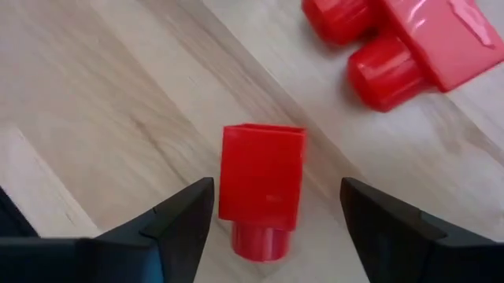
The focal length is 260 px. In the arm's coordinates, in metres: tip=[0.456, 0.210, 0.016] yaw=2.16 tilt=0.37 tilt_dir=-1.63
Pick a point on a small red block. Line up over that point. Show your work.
Small red block: pixel (261, 189)
Where the gripper would land: (277, 185)
Gap right in the picture ≈ -0.002 m
Gap up in the picture ≈ 0.004 m
Picture right, in the arm's axes = (cos(yaw), sin(yaw)) = (cos(2.16), sin(2.16)) = (-0.556, 0.831)
Picture up, in the arm's axes = (-sin(yaw), cos(yaw)) = (-0.831, -0.556)
Move = gap right · picture right + gap up · picture up = -0.002 · (-0.556, 0.831) + 0.004 · (-0.831, -0.556) = (-0.002, -0.004) m
Goal = tip + move = (0.456, 0.210) + (-0.002, -0.004) = (0.454, 0.206) m
Distance to move = √((-0.002)² + (-0.004)²) = 0.004 m
Lined up already (within 0.02 m)? 0.004 < 0.02, so yes
